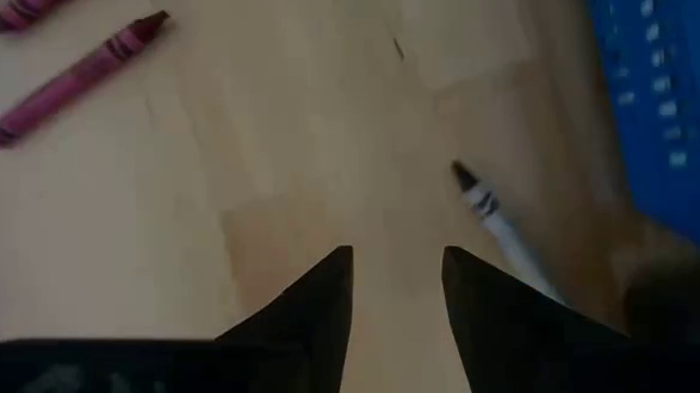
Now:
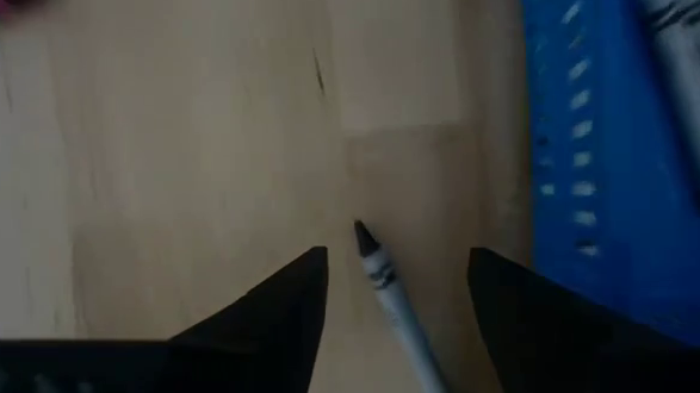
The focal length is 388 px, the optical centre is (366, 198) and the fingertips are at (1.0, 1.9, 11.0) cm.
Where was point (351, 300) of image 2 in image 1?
[460, 232]
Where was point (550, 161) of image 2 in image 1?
[626, 71]
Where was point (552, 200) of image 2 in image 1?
[635, 111]
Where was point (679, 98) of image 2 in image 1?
out of view
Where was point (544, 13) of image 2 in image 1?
out of view
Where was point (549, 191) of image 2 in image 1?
[629, 99]
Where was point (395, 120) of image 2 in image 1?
[470, 69]
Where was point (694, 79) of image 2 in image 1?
out of view
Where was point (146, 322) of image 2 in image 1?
[290, 276]
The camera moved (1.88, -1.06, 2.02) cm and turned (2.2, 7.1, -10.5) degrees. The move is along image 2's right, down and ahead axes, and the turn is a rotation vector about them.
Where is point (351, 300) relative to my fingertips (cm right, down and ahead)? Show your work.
Match in image 1: (460, 232)
Lens distortion: small
Corrected for the turn = (460, 232) rotated by (-2.2, -7.1, 10.5) degrees = (402, 258)
Shift in x = 402 - 351 = 51 px
Pixels from centre = 402 - 366 = 36 px
Depth = (focal length × move right - pixels from centre × move ahead) / shift = (388 × 1.88 - 36 × 2.02) / 51 = (729.44 - 72.72) / 51 = 656.72 / 51 = 12.9 cm
Right of the camera = (x - centre x) × depth / focal length = (351 - 366) × 12.9 / 388 = -0.5 cm
Down from the camera = (y - centre y) × depth / focal length = (300 - 198) × 12.9 / 388 = 3.4 cm
Offset = (right, down, depth) - fingertips = (-0.5, 3.4, 12.9) - (1.0, 1.9, 11.0) = (-1.5, 1.5, 1.9) cm
Between the fingers? no
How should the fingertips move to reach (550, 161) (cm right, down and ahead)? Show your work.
Match in image 1: (626, 71)
Lens distortion: small, but the shift is too small to rely on once the turn is undone
Estimated depth ≈ 11.3 cm
Right of the camera = (x - centre x) × depth / focal length = (550 - 366) × 11.3 / 388 = 5.4 cm
Down from the camera = (y - centre y) × depth / focal length = (161 - 198) × 11.3 / 388 = -1.1 cm
Offset = (right, down, depth) - fingertips = (5.4, -1.1, 11.3) - (1.0, 1.9, 11.0) = (4.4, -3.0, 0.3) cm
Between the fingers? no
